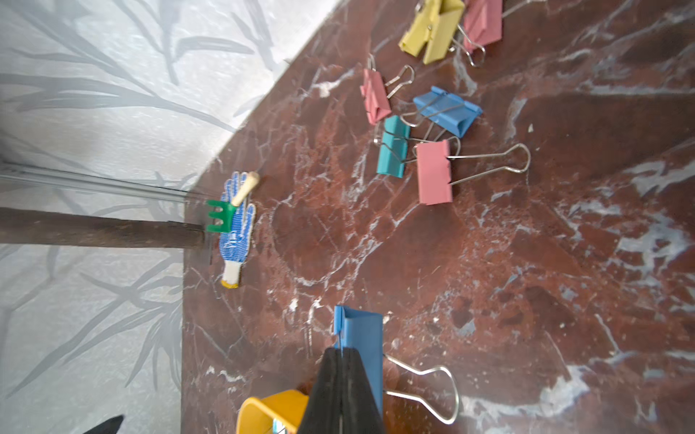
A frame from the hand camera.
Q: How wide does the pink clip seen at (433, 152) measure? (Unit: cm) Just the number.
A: 2.7
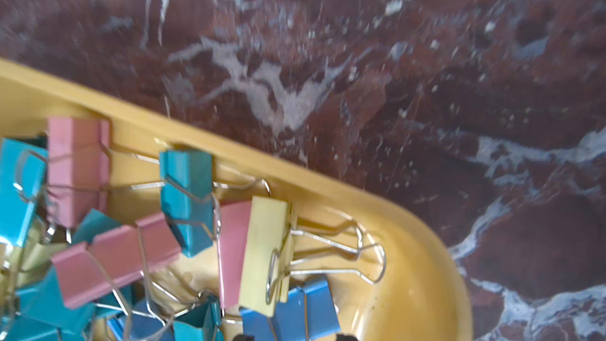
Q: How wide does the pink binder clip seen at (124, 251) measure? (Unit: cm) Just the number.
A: 2.8
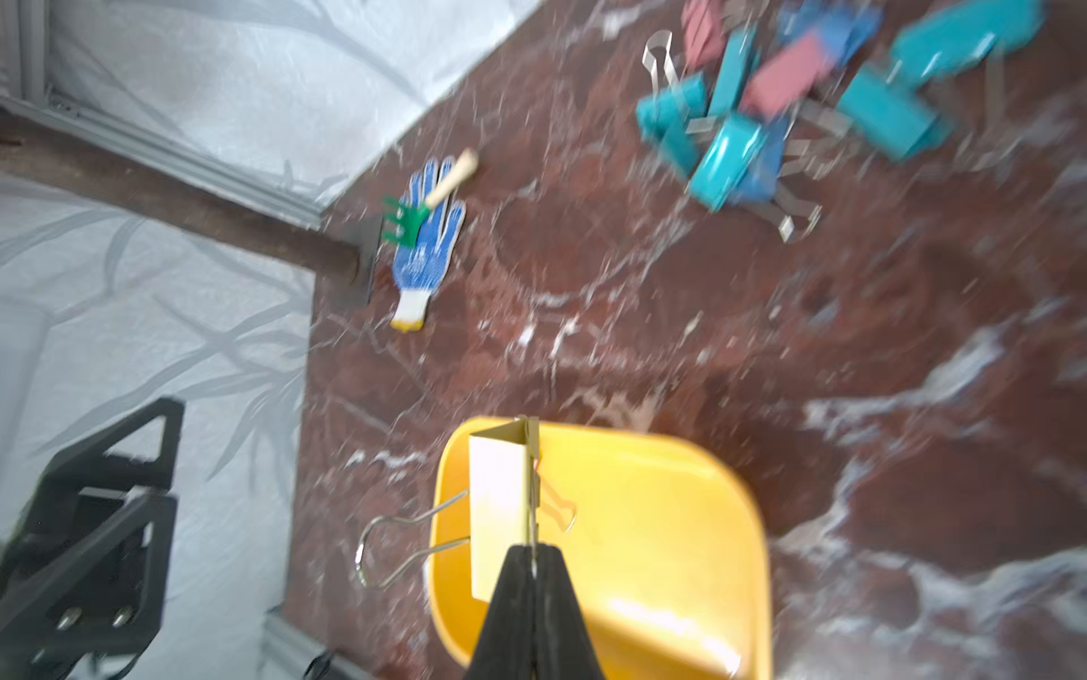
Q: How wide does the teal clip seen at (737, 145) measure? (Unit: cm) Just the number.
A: 2.8
